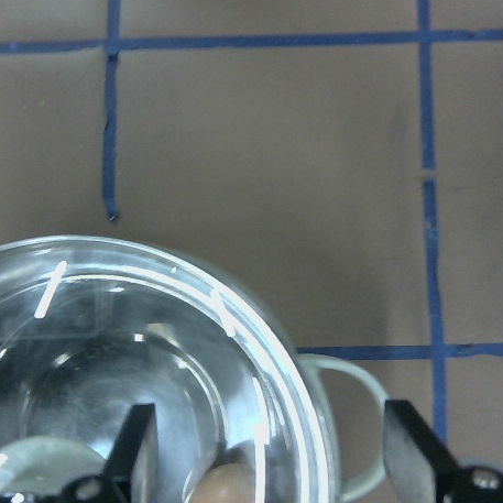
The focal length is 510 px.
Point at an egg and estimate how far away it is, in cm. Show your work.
Pixel: (229, 483)
Endpoints: (198, 483), (254, 483)
Span in pixels = 254 - 198 = 56 px
Physical span: about 3.4 cm
Depth = focal length * physical span / span in pixels = 510 * 3.4 / 56 = 31.0 cm
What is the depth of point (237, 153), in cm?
38.9
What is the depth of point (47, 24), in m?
0.401
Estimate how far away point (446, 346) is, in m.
0.372
